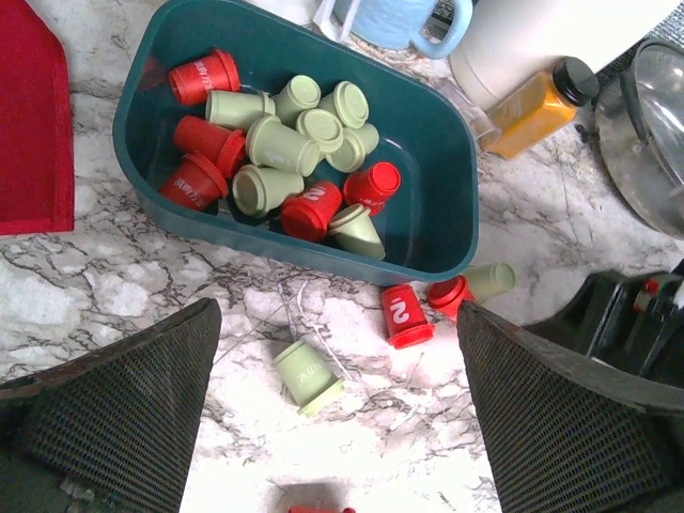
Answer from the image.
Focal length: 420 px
How far into the scene is the spot at pixel (33, 198), counting from the camera? 0.245 metres
Could you estimate how far the spot at pixel (231, 461) is from the camera? 0.251 metres
Work out how far the spot at pixel (602, 405) is from the camera's viewpoint. 0.068 metres
Now determine: the spot at pixel (292, 98) or the spot at pixel (633, 105), which is farther from the camera? the spot at pixel (633, 105)
